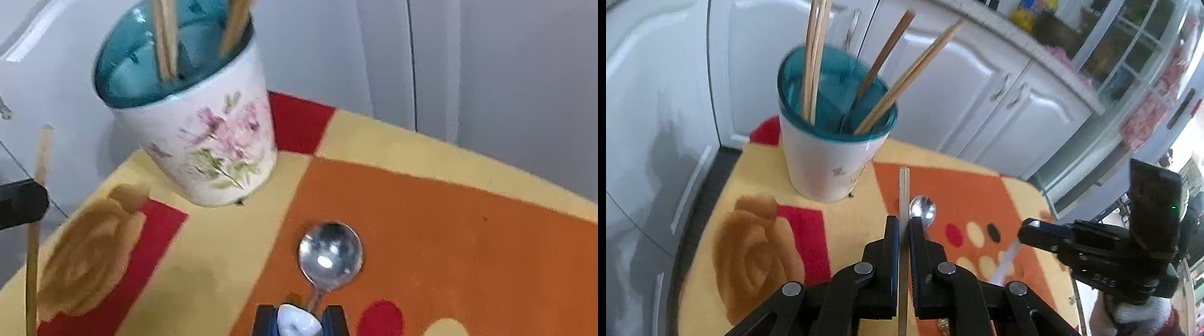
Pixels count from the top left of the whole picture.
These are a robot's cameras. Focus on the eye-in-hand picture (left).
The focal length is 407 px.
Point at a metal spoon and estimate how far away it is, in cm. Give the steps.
Pixel: (328, 257)
Edges: (323, 221), (337, 288)
Apparent span = sqrt((337 - 323)^2 + (288 - 221)^2) = 68 px
Real span: about 4.2 cm
Distance from the camera = focal length * real span / apparent span = 407 * 4.2 / 68 = 25.1 cm
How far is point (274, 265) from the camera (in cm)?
27.2
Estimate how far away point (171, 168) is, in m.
0.282
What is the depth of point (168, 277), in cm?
28.7
